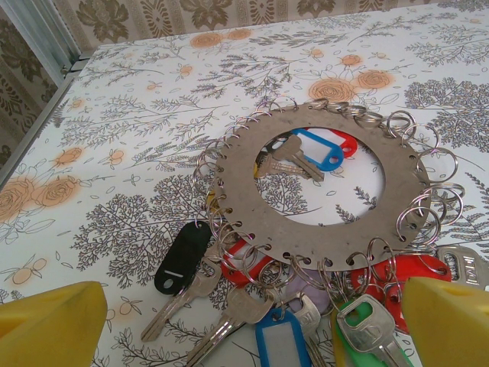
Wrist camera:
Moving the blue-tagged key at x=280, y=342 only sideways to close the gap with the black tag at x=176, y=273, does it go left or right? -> left
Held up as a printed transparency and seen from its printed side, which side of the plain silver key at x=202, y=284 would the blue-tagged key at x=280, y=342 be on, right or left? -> right
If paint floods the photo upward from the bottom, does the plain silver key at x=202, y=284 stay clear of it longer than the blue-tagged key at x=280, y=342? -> yes
